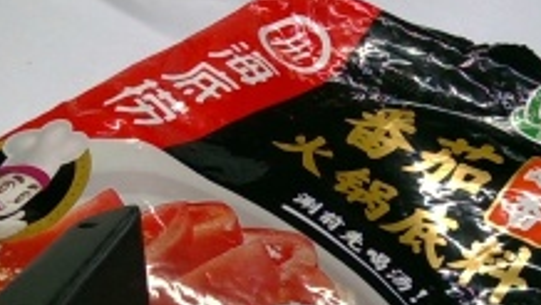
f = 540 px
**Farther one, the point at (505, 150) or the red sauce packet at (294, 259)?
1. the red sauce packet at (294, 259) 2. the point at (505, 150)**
2. the point at (505, 150)

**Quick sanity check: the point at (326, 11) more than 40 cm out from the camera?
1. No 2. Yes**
1. No

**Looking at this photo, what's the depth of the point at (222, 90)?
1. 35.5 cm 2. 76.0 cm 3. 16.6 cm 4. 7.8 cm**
3. 16.6 cm

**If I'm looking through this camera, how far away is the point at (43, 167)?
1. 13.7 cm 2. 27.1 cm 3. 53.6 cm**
1. 13.7 cm

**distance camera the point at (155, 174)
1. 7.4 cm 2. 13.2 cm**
2. 13.2 cm

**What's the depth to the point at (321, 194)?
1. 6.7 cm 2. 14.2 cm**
2. 14.2 cm

